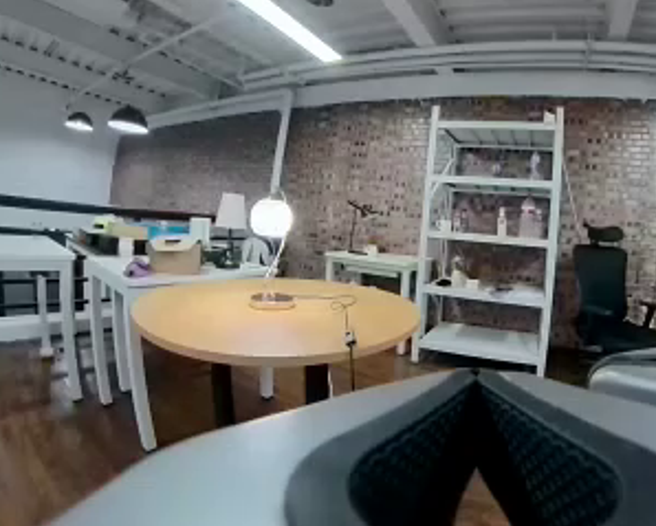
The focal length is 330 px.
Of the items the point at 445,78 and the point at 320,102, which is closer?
the point at 445,78

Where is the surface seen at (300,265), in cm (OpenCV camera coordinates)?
(-31.5, 2.6, 405.5)

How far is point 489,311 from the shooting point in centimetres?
273.5

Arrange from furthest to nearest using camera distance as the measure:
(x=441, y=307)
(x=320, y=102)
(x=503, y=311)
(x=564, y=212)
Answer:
(x=320, y=102) > (x=441, y=307) > (x=503, y=311) > (x=564, y=212)

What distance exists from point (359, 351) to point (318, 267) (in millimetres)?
3043

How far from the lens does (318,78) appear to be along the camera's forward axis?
3425mm

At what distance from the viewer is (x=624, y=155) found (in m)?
1.873

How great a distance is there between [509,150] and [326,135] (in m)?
2.097

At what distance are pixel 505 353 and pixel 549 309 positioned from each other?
0.507 m

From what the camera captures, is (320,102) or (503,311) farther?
(320,102)

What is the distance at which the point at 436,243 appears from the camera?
116.65 inches

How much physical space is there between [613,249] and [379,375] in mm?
1984

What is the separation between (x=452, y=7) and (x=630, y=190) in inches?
89.21

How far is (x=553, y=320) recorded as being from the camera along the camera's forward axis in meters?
2.385

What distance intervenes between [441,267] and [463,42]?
2300 mm

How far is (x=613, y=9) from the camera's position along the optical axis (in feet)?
4.149

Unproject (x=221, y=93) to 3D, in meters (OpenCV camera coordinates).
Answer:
(-1.789, -2.488, 5.016)

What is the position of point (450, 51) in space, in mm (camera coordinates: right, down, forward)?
(891, -1762, 2288)

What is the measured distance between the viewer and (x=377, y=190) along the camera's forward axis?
3380 millimetres

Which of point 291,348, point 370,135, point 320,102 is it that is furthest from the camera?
point 320,102

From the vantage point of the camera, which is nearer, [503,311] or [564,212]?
[564,212]

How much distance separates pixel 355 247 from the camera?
3577 mm

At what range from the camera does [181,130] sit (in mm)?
5655
